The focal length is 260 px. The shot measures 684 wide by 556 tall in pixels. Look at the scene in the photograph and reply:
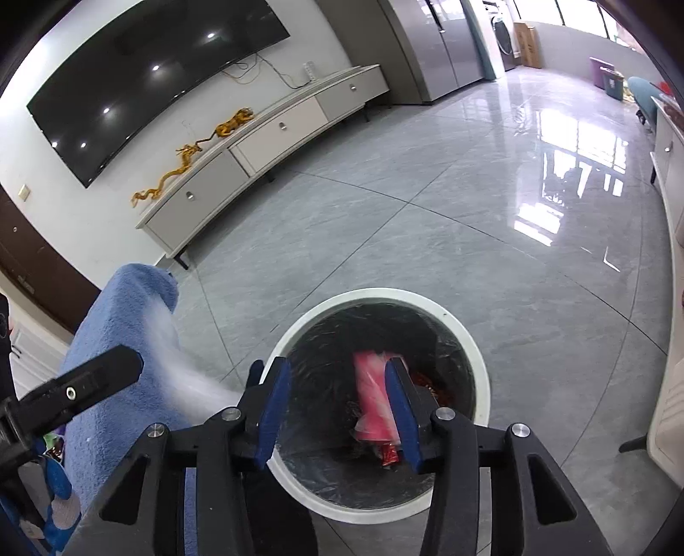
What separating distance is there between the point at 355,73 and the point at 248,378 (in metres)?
1.81

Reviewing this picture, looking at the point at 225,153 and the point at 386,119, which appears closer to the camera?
the point at 225,153

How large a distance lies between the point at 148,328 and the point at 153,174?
1.38 m

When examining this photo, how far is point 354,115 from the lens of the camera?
1.57 meters

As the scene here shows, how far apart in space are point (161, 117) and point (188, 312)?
3.788ft

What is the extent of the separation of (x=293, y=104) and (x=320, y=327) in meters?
1.44

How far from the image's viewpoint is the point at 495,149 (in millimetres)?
855

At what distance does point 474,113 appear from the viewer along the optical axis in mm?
1098

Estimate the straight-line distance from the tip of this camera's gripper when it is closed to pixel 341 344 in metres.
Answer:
0.22

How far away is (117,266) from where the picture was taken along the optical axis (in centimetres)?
126.0

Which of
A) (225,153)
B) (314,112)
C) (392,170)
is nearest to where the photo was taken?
(392,170)

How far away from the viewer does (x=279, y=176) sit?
4.800 ft

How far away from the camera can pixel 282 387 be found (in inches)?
3.96

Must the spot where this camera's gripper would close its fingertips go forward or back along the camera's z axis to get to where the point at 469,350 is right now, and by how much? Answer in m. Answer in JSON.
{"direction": "forward", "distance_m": 0.092}

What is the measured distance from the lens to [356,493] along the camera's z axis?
0.22m

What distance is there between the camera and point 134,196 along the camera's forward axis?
3.399ft

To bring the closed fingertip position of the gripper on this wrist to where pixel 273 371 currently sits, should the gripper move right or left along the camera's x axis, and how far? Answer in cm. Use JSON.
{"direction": "left", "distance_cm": 2.8}

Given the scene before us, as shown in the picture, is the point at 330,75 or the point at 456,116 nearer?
the point at 456,116

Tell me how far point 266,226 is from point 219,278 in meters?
0.32

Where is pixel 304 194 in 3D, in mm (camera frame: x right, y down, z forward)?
(-159, -493, 1185)

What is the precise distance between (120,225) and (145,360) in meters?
1.50

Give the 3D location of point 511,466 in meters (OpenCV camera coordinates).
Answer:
(0.050, 0.048, 0.051)

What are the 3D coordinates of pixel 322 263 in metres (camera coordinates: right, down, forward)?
(-0.049, -0.112, 0.857)

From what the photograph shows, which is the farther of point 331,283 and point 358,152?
point 358,152

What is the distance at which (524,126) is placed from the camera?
2.890ft

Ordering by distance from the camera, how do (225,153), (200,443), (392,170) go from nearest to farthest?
(200,443), (392,170), (225,153)

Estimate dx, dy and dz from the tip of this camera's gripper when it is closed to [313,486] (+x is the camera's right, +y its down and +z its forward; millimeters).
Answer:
(-27, 161, 94)
